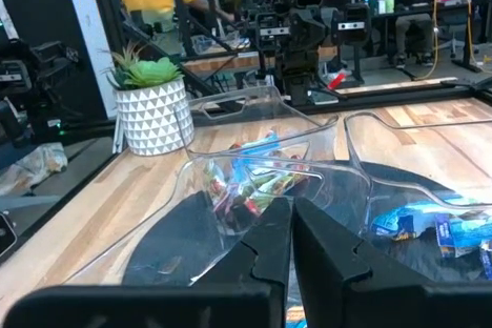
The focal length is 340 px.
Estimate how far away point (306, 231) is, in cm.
8.4
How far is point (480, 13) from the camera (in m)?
4.296
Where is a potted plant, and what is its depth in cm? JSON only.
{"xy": [145, 80], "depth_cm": 59.8}
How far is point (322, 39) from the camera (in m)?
0.539
